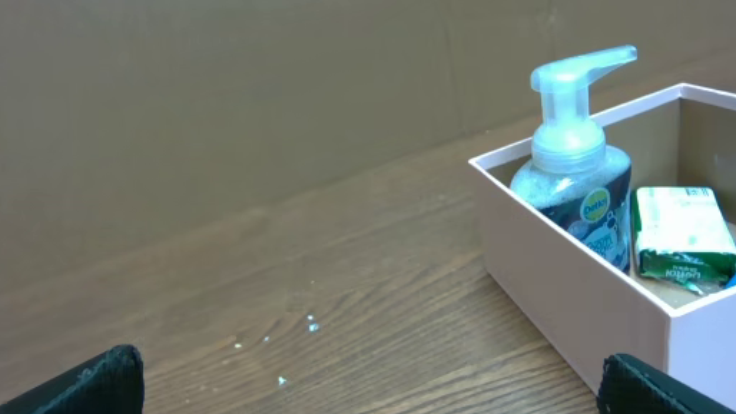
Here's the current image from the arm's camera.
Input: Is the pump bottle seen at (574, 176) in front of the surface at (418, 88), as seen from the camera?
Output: yes
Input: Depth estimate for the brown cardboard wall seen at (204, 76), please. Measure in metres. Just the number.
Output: 0.541
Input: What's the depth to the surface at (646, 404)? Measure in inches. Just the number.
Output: 3.1
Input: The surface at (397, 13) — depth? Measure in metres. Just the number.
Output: 0.555
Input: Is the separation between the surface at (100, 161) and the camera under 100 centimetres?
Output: yes
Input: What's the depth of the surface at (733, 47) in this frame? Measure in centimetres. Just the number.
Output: 65.0
